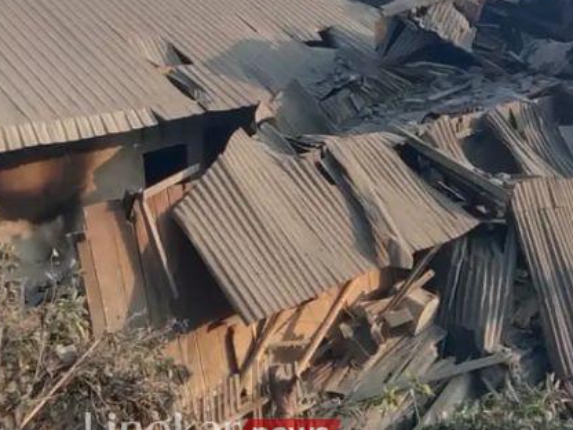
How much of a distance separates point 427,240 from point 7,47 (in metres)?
5.34

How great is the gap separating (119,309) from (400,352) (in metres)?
2.67

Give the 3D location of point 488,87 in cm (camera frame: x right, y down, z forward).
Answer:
(290, -185, 1131)

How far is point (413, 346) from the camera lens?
23.0ft

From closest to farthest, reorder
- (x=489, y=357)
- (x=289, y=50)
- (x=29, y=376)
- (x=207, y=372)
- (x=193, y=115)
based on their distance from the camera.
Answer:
(x=29, y=376) → (x=207, y=372) → (x=489, y=357) → (x=193, y=115) → (x=289, y=50)

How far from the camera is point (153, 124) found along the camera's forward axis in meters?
8.58

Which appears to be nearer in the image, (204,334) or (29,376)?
(29,376)

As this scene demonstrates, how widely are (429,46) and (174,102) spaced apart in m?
4.88

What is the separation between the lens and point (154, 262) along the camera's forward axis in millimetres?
5780

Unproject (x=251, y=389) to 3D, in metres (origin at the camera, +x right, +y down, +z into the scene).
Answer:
(-0.29, 1.37, 6.20)

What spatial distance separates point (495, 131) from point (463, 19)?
373 centimetres

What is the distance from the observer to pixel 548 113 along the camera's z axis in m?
10.2

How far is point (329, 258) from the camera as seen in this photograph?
6.40 metres

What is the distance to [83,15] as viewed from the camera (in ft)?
33.9

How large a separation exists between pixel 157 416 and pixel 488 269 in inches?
177

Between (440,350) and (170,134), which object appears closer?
(440,350)

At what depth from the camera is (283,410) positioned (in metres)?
5.85

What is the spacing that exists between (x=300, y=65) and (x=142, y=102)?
3.57 metres

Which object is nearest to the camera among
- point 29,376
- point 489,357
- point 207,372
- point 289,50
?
point 29,376

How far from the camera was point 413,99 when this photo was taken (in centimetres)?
1110

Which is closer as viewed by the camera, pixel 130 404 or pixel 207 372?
pixel 130 404

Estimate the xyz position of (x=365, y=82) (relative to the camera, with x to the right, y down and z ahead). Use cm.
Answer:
(117, -198, 1145)

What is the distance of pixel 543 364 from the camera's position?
7.50 metres
